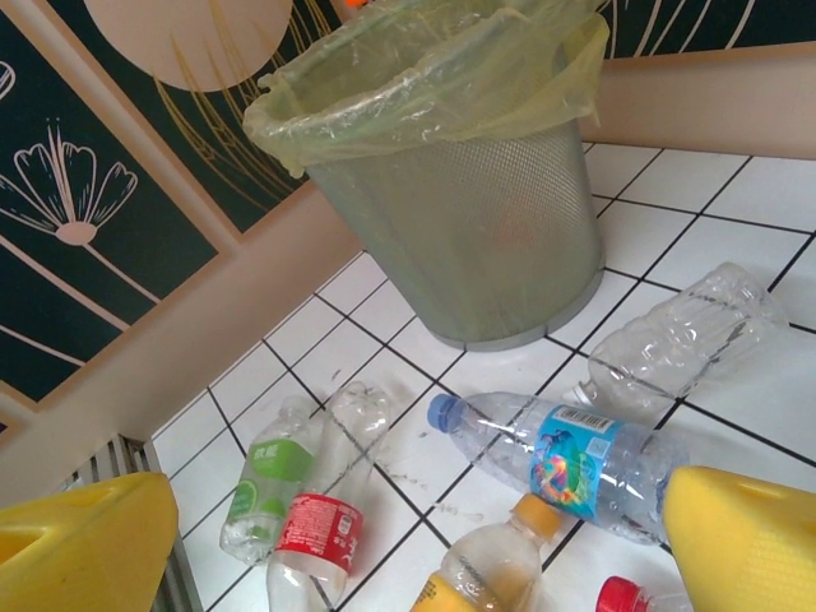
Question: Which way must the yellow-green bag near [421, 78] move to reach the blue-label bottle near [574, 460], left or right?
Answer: Right

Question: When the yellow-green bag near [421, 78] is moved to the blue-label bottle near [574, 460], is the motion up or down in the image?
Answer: Down

